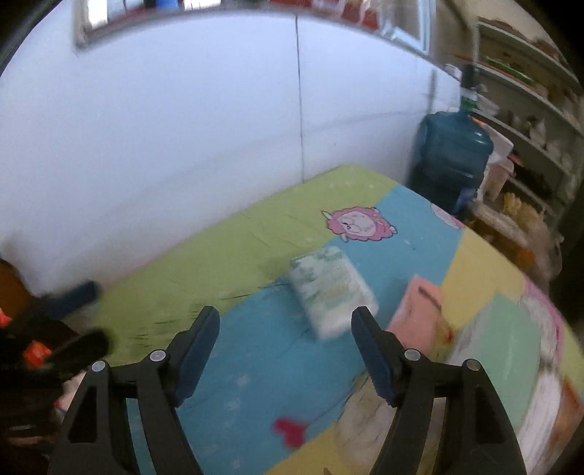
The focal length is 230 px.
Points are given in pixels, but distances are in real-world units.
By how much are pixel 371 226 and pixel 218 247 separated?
18.2 centimetres

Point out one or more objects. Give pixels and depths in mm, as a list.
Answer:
- cartoon quilt [255, 358]: 162 mm

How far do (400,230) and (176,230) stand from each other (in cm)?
27.6

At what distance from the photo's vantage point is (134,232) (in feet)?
0.708

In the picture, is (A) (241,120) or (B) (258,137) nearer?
(A) (241,120)

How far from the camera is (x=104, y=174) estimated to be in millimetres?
159

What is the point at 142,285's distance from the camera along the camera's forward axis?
0.216 meters

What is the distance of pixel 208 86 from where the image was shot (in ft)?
0.593

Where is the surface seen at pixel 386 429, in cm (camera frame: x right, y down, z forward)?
(7.2, 13.0, 11.2)

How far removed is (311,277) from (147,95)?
232mm

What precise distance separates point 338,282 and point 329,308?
0.081 ft

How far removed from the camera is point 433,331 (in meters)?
0.148

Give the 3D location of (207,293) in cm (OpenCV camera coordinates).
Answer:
(-7.8, 4.2, 20.7)

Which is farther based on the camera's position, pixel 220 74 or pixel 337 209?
pixel 337 209

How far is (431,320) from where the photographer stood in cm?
15.4

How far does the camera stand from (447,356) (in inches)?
5.35

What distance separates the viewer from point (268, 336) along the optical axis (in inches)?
6.90

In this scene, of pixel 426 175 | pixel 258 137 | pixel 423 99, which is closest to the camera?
pixel 258 137
